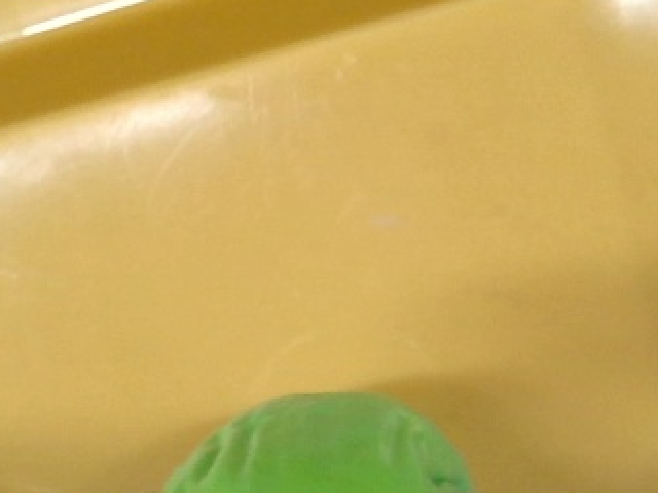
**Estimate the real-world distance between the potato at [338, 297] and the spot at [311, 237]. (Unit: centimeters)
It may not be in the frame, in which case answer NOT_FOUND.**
NOT_FOUND

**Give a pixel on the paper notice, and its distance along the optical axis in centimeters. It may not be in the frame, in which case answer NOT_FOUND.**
NOT_FOUND

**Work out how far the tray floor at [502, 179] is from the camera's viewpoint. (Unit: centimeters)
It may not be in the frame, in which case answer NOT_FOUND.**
about 19.6 centimeters

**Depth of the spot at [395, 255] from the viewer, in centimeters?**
about 19.8 centimeters

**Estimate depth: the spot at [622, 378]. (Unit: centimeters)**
about 19.7 centimeters

